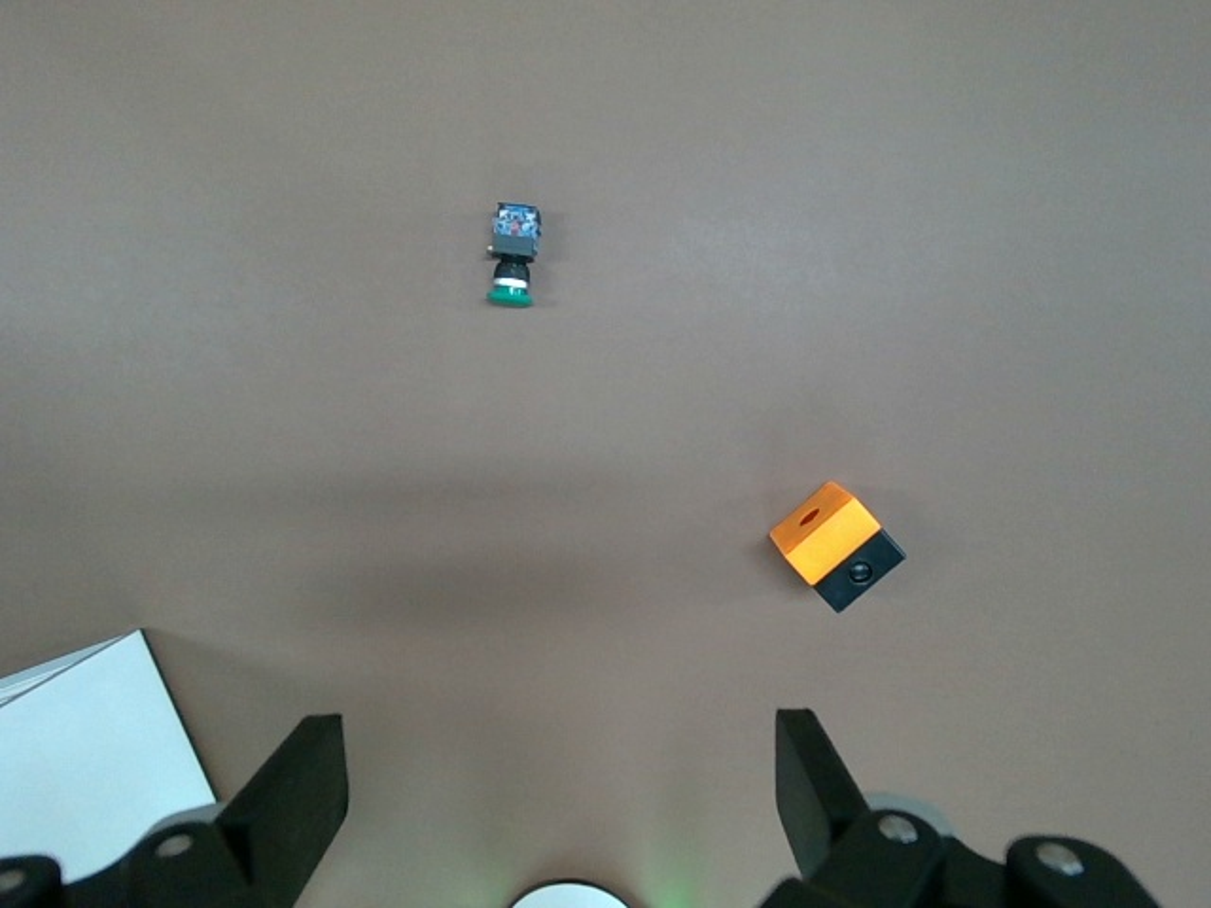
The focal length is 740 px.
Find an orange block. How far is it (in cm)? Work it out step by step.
Location: (829, 524)
Endpoints: (790, 560), (859, 501)
Size in pixels = √((859 − 790)² + (560 − 501)²) = 91 px
Physical size ≈ 7.0 cm
Distance = focal length × physical size ÷ size in pixels = 740 × 7.0 ÷ 91 = 56.9 cm
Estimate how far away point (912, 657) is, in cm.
66.1
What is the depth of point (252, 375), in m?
0.643
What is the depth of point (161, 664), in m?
0.687
